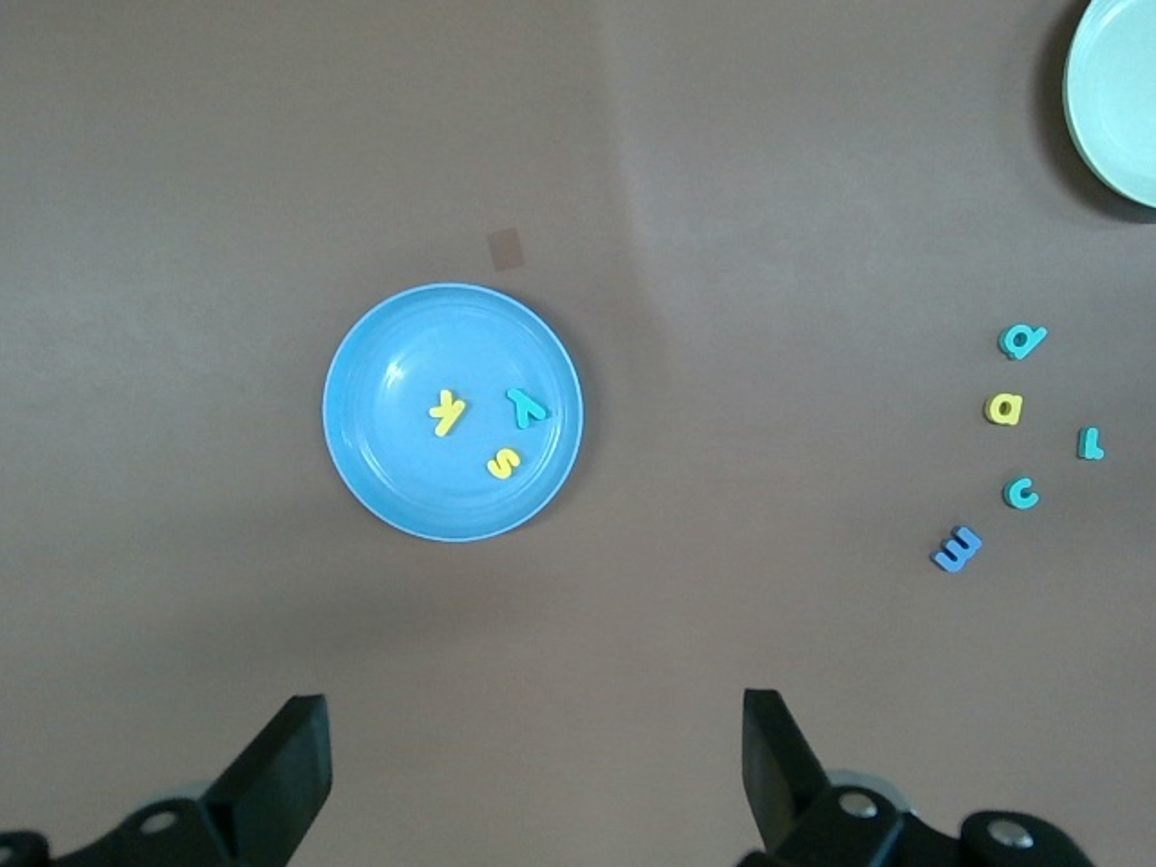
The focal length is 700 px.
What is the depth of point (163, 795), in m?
0.593
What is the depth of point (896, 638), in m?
0.588
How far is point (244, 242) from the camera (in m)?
0.537
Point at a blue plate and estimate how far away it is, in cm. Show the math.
Location: (389, 452)
Opposite edges: (322, 412), (584, 412)
Size in the image = 584 − 322 = 262 px
Real size ≈ 19.8 cm
Depth = focal length × real size / size in the image = 700 × 19.8 / 262 = 52.9 cm
